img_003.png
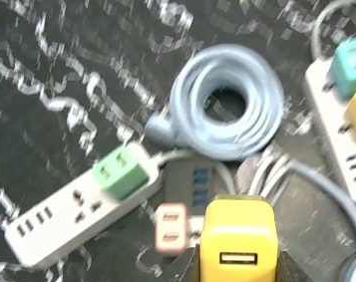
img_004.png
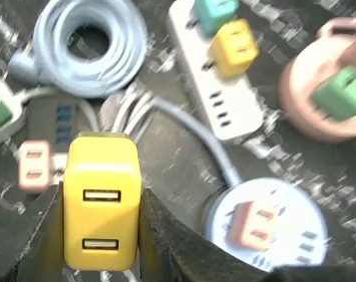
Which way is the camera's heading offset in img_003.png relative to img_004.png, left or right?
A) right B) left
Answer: B
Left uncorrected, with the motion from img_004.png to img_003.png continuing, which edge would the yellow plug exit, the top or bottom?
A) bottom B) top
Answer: A
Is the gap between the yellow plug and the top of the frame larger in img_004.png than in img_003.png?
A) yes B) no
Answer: B
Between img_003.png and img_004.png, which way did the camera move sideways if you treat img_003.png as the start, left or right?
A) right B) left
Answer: A
